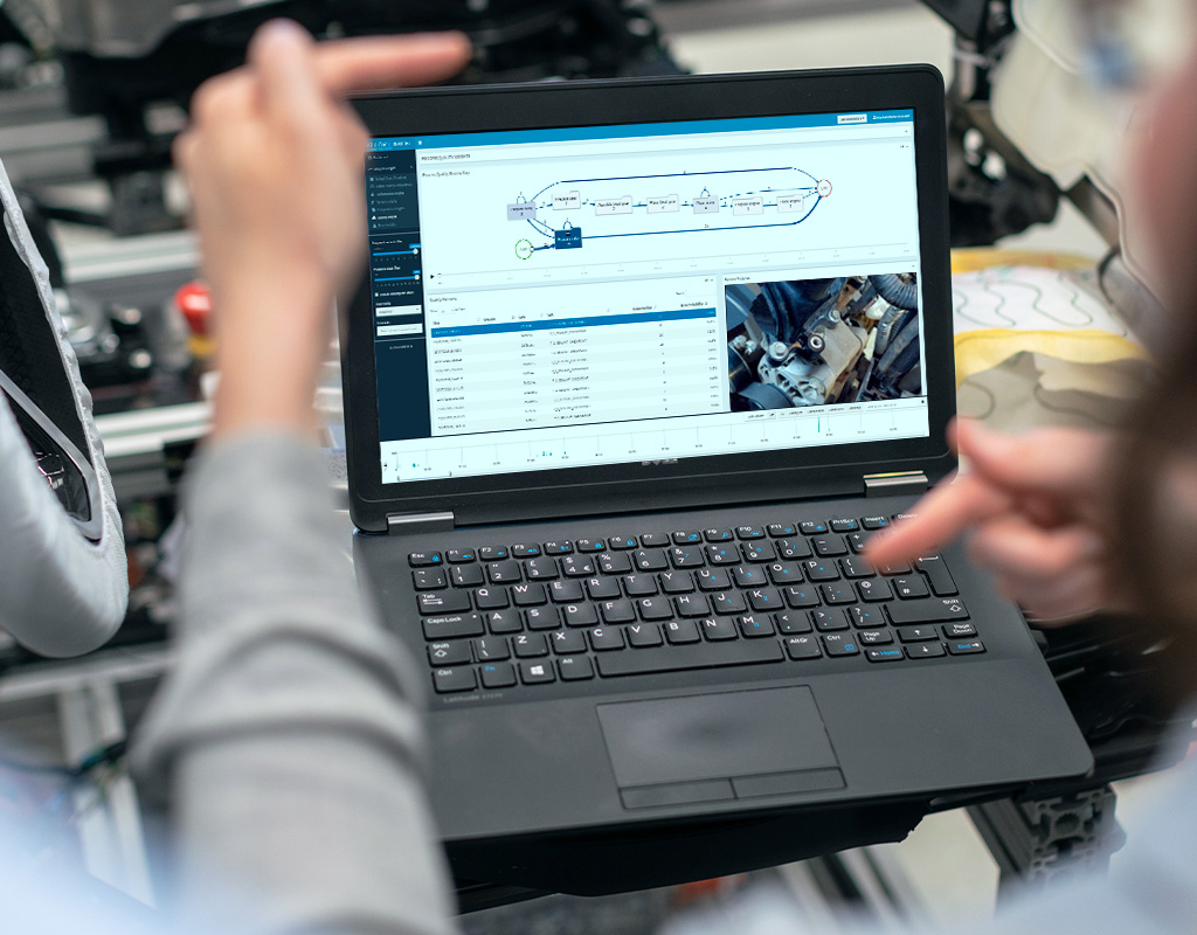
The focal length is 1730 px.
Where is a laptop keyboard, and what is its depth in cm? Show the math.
Position in the image: (682, 607)
Opposite edges: (422, 611), (959, 597)
Size in pixels = √((959 - 422)² + (611 - 597)²) = 537 px
True size ≈ 26.9 cm
Distance = focal length · true size / size in pixels = 1730 · 26.9 / 537 = 86.7 cm
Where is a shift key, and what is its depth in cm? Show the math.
Position in the image: (927, 610)
Opposite edges: (886, 611), (966, 608)
Size in pixels = √((966 - 886)² + (611 - 608)²) = 80 px
True size ≈ 4.1 cm
Distance = focal length · true size / size in pixels = 1730 · 4.1 / 80 = 88.7 cm
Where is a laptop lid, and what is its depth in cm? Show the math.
Position in the image: (649, 296)
Opposite edges: (343, 344), (946, 243)
Size in pixels = √((946 - 343)² + (344 - 243)²) = 611 px
True size ≈ 32.0 cm
Distance = focal length · true size / size in pixels = 1730 · 32.0 / 611 = 90.6 cm
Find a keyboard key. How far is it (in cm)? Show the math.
Position in the image: (690, 656)
Opposite edges: (599, 666), (781, 649)
Size in pixels = √((781 - 599)² + (666 - 649)²) = 183 px
True size ≈ 8.9 cm
Distance = focal length · true size / size in pixels = 1730 · 8.9 / 183 = 84.1 cm
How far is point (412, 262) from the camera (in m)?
0.885
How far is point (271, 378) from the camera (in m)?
0.609
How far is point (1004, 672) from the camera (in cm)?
84.4
